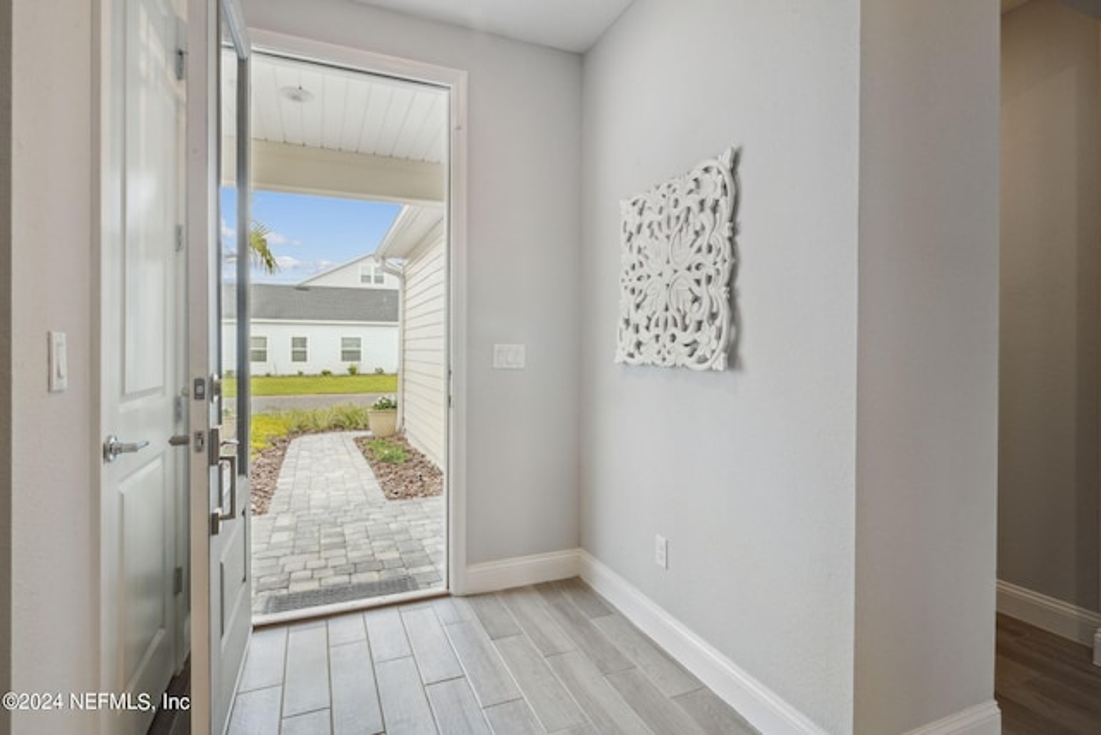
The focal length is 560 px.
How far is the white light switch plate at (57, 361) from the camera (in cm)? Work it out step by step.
Opposite edges: (58, 331), (57, 392)
True span: about 11.8 cm
Span in the image = sqrt((58 - 57)^2 + (392 - 331)^2) = 61 px
Distance from the camera = focal length * true span / span in the image = 560 * 11.8 / 61 = 108.3 cm
